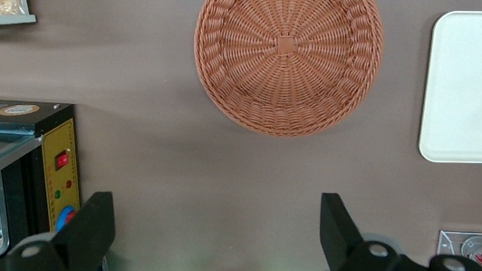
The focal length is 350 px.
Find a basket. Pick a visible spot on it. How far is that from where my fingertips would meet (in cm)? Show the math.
Where the fingertips would meet: pixel (220, 198), depth ~ 16.3 cm
Basket: pixel (289, 31), depth ~ 58.1 cm
Forward = object depth - fingertip depth = 58.1 - 16.3 = 41.8 cm
Right of the fingertips ~ 8.4 cm
Down from the fingertips ~ -14.2 cm
Total distance = sqrt(forward**2 + right**2 + down**2) = sqrt(41.8**2 + 8.4**2 + (-14.2)**2) = 44.9 cm
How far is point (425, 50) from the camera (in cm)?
59.2
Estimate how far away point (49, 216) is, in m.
0.571
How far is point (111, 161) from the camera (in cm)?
66.4
